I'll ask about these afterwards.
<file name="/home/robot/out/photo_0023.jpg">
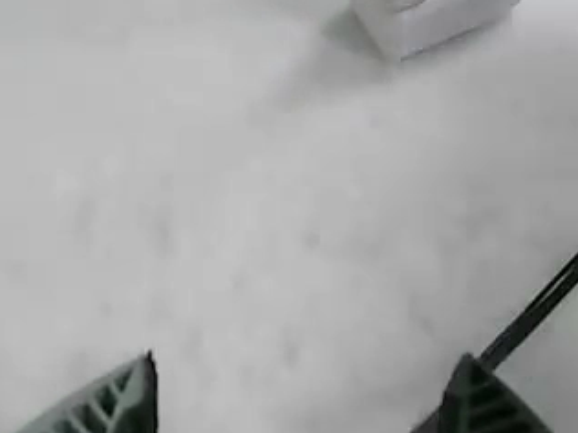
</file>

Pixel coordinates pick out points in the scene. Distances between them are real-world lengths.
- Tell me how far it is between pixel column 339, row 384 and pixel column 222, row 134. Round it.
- They're about 3 inches apart.
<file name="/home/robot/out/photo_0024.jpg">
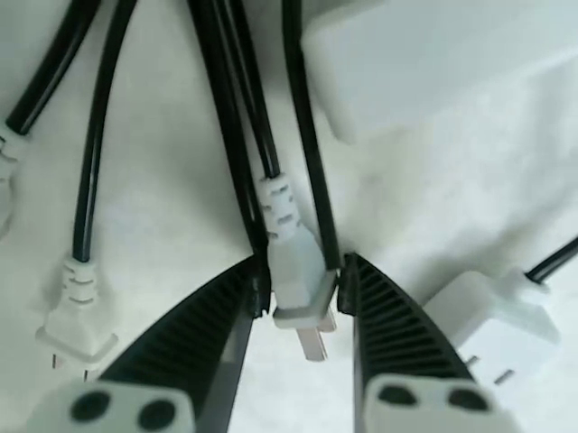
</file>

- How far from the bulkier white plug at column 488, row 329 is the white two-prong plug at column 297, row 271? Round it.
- Best guess: 2 inches.
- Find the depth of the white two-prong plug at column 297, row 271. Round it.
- That's 4 inches.
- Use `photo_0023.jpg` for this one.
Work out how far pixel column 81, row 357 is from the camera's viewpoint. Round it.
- Approximately 9 inches.
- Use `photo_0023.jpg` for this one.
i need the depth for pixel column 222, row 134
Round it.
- It's about 10 inches away.
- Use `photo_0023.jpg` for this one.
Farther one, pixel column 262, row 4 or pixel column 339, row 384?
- pixel column 262, row 4
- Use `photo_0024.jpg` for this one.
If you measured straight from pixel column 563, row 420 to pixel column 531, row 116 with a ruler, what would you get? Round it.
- Looks like 5 inches.
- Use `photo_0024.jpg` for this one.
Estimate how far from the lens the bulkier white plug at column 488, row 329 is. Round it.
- Approximately 4 inches.
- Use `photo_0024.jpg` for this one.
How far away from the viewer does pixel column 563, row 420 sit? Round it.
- I'd say 6 inches.
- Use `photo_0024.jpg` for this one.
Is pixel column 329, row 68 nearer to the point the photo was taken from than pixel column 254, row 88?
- Yep
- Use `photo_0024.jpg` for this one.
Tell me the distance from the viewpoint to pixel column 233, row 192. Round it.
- Depth: 4 inches.
